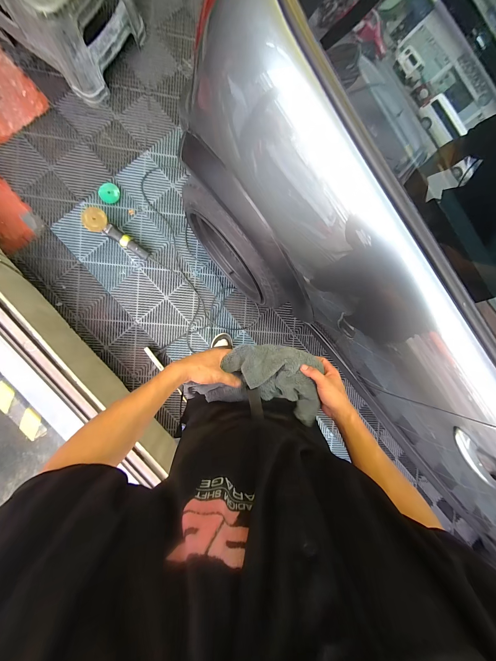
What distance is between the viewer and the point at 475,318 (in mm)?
457

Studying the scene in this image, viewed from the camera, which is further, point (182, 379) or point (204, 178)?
point (204, 178)

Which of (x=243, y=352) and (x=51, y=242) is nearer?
(x=243, y=352)

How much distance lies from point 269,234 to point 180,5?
137.5 centimetres

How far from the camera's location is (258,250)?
0.731 m

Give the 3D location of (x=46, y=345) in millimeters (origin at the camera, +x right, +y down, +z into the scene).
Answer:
(-790, 59, 974)

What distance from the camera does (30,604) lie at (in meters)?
0.146

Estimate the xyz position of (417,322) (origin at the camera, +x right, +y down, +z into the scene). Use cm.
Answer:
(41.2, -1.9, 60.4)

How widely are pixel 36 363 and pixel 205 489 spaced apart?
105.0cm

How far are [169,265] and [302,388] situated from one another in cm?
98.7

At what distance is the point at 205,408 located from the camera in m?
0.551

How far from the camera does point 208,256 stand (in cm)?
125.6

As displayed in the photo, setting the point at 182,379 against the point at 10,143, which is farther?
the point at 10,143

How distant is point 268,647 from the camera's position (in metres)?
0.132

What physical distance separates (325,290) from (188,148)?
0.593 metres

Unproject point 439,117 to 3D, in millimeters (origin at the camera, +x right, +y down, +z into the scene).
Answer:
(657, -734, 852)

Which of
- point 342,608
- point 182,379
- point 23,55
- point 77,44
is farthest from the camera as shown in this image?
point 23,55

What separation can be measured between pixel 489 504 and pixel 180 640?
4.046 feet

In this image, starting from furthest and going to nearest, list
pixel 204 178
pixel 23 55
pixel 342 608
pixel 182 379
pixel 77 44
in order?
1. pixel 23 55
2. pixel 77 44
3. pixel 204 178
4. pixel 182 379
5. pixel 342 608

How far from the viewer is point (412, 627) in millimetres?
154

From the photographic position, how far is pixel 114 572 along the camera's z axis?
16.8 cm

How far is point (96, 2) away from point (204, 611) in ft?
5.277

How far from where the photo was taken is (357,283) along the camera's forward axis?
742 millimetres
